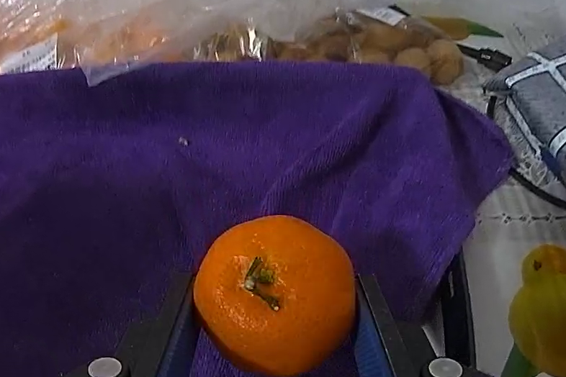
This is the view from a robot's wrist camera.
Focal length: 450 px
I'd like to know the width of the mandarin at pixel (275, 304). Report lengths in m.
Somewhere near 0.040 meters.
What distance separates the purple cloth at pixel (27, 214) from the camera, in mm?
It's roughly 202 millimeters from the lens.
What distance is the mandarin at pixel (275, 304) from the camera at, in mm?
Estimated at 96 millimeters.
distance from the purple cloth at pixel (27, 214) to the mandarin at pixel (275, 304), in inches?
~6.5 inches
